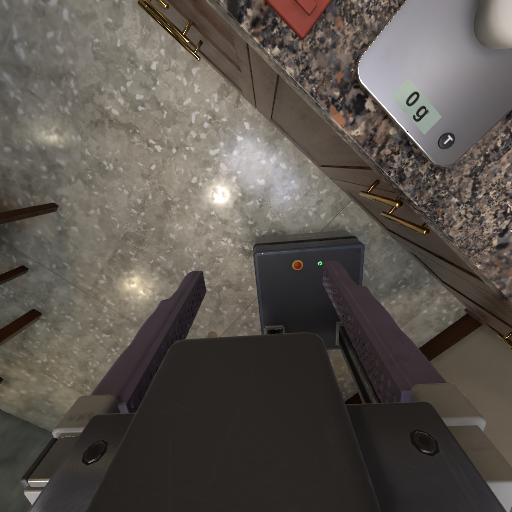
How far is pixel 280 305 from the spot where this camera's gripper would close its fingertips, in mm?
1011

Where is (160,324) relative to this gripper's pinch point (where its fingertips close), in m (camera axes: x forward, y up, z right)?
(-0.058, -0.016, -0.048)

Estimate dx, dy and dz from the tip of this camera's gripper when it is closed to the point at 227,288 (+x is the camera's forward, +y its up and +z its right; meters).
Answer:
(1.251, -0.175, -0.171)

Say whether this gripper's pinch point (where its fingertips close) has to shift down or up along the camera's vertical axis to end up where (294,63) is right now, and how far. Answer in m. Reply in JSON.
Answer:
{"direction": "up", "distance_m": 0.237}

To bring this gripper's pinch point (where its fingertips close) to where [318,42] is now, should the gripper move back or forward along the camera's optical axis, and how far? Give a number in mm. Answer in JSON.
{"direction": "forward", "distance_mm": 105}

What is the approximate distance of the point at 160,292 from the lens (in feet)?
4.732

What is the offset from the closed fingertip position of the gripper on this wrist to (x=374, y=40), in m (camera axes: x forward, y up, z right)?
(0.089, 0.242, 0.121)

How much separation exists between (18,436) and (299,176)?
2.685m

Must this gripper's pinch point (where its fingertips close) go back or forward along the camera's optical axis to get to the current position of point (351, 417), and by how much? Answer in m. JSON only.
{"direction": "back", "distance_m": 0.115}

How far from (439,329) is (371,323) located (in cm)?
179.2

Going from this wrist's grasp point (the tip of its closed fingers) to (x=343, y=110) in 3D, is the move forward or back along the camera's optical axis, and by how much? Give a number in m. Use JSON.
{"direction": "forward", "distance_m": 0.128}

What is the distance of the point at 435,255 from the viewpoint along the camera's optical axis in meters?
0.754

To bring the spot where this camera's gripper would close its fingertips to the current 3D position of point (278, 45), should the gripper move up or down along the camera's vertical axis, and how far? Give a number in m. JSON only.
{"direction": "up", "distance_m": 0.253}

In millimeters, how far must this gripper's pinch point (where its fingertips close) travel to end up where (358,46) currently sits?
293

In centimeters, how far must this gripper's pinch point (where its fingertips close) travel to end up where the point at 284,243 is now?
97.7

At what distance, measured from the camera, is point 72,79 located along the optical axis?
107.1 centimetres

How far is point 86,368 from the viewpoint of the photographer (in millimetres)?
1674

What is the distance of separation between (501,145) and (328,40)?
250 mm

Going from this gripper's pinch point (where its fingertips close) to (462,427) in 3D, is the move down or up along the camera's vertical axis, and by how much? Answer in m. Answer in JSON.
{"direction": "down", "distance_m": 0.027}

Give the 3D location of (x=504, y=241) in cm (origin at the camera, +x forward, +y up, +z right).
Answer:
(34.8, 2.1, 35.5)
